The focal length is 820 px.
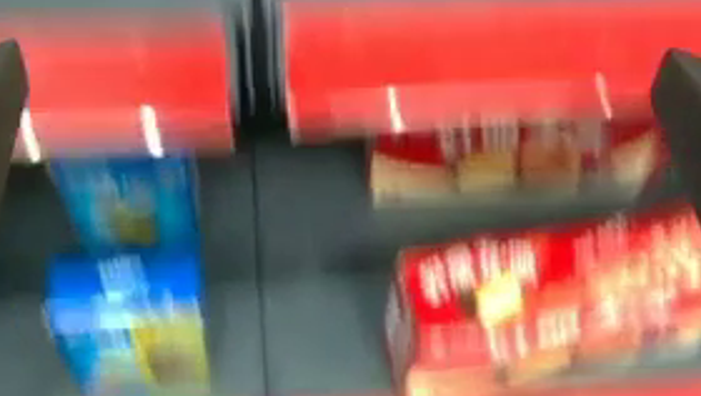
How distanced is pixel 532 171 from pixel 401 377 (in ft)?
0.699

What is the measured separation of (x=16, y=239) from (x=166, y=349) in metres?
0.176

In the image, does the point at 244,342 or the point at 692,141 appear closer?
the point at 692,141

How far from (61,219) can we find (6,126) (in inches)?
21.92

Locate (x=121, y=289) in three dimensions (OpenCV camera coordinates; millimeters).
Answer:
(-142, 56, 503)

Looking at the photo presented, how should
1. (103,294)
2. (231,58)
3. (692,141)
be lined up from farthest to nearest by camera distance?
(103,294) → (231,58) → (692,141)

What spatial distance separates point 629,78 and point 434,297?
0.261 meters

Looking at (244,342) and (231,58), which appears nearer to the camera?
(231,58)

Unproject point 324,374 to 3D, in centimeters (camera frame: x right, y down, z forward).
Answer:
(-2.1, 12.6, 61.0)

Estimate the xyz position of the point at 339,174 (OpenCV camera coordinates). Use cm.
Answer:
(-1.1, -2.2, 69.9)

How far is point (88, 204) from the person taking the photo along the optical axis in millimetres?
566

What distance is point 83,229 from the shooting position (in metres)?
0.585

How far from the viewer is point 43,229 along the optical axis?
0.630m

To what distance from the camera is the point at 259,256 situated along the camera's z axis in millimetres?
656

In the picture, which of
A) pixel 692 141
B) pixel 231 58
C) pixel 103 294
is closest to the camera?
pixel 692 141

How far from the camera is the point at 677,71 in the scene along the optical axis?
0.400 ft

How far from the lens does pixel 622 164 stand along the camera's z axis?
69.6cm

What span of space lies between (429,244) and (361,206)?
2.48 inches

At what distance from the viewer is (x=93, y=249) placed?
1.976 feet

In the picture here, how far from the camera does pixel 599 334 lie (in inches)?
22.96

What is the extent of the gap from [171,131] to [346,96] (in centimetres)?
6.6

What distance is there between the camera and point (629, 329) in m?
0.589
